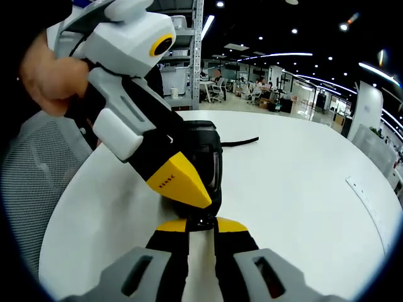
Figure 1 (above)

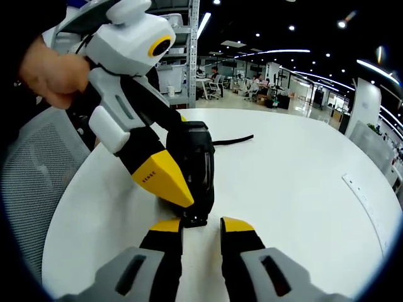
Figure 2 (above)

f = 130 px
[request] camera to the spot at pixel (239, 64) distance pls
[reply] about 195.8 inches
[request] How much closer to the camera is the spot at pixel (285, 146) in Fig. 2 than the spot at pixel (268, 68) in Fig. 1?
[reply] 169.3 inches
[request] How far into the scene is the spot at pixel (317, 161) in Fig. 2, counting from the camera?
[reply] about 8.9 inches
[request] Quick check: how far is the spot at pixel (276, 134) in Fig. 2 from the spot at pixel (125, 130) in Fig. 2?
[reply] about 14.6 inches
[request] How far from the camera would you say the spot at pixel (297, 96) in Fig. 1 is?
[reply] about 165.3 inches
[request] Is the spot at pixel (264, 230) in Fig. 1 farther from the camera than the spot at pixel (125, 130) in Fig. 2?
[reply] yes
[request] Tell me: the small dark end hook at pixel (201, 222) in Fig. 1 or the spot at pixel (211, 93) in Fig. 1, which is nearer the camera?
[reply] the small dark end hook at pixel (201, 222) in Fig. 1
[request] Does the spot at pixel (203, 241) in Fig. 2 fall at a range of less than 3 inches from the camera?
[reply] no
